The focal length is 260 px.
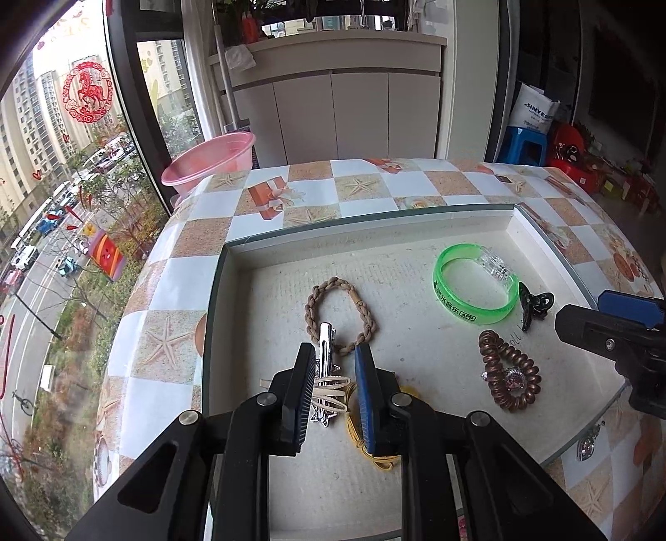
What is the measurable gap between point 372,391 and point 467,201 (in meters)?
0.279

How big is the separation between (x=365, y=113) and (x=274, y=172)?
3.590 ft

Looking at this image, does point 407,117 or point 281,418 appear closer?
point 281,418

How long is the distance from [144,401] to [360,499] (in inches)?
6.44

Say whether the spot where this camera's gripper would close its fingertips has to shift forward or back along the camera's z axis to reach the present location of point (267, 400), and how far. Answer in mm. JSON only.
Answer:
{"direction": "back", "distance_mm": 55}

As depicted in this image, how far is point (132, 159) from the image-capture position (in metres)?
0.676

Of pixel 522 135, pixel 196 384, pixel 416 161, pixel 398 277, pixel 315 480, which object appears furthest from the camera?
pixel 522 135

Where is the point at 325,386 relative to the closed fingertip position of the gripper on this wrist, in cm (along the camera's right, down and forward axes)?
(-0.6, 2.4, 1.0)

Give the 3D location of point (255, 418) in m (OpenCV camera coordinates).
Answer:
(-0.024, 0.040, 0.066)

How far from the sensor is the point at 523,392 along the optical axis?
0.121m

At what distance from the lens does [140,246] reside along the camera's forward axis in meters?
0.759

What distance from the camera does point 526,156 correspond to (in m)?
1.167

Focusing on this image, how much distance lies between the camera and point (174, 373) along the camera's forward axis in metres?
0.157

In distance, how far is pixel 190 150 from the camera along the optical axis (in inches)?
33.56

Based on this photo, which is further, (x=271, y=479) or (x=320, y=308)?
(x=320, y=308)

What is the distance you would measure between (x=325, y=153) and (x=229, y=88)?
0.655 metres

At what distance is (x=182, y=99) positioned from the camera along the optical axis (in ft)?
2.917

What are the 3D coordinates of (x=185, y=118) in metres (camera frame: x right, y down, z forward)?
(-0.789, -0.871, 0.967)

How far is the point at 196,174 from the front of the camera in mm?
677

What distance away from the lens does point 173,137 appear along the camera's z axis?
2.914ft

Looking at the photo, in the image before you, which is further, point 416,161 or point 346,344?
point 416,161

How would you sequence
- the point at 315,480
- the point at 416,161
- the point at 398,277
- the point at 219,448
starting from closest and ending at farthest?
the point at 219,448
the point at 315,480
the point at 398,277
the point at 416,161

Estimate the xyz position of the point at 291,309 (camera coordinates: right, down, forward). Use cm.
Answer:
(-3.3, 1.9, 19.1)

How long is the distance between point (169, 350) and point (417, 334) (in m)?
0.189

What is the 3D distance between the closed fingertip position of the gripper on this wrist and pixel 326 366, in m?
0.026

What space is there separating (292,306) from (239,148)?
0.946 meters

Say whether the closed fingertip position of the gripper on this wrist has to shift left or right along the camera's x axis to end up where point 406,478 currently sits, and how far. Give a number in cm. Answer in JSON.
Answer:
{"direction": "right", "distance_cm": 1.8}
